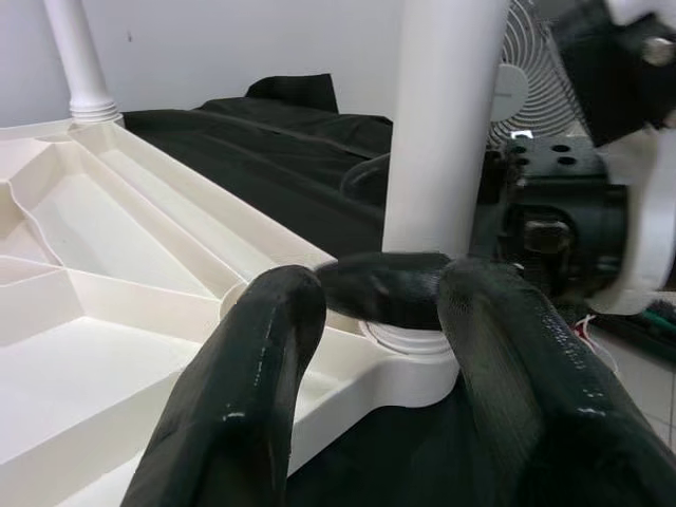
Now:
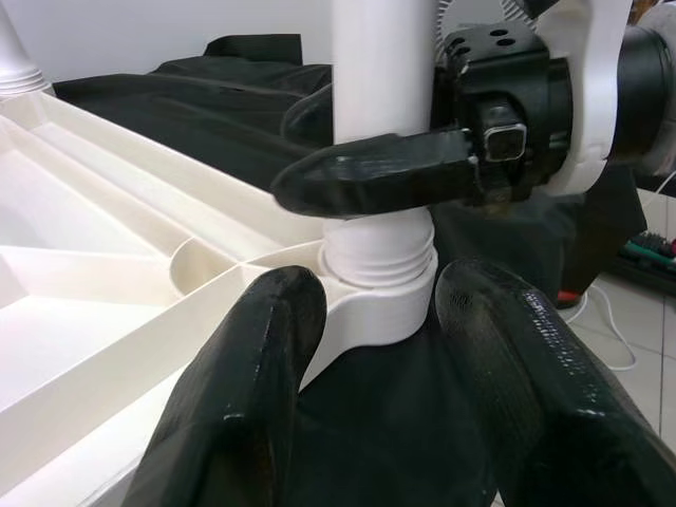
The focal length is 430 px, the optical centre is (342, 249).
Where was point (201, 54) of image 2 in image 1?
[243, 95]
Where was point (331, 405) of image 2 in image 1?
[363, 456]
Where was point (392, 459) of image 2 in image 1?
out of view
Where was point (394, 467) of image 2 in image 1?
out of view
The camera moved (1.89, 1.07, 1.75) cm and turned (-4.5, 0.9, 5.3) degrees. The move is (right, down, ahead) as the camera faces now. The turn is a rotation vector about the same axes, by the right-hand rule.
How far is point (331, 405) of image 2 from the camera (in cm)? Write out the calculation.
In image 1: (363, 456)
Lens distortion: small
Without the rotation = (363, 456) rotated by (4.5, -0.9, -5.3) degrees = (373, 413)
Shift in x = 373 - 331 = 42 px
Pixels from centre = 373 - 342 = 31 px
Depth = (focal length × move right - pixels from centre × move ahead) / shift = (430 × 1.89 - 31 × 1.75) / 42 = (812.7 - 54.25) / 42 = 758.45 / 42 = 18.1 cm
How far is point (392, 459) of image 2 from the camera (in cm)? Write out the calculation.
In image 1: out of view, so can't triangulate
Estimated depth ≈ 16.5 cm
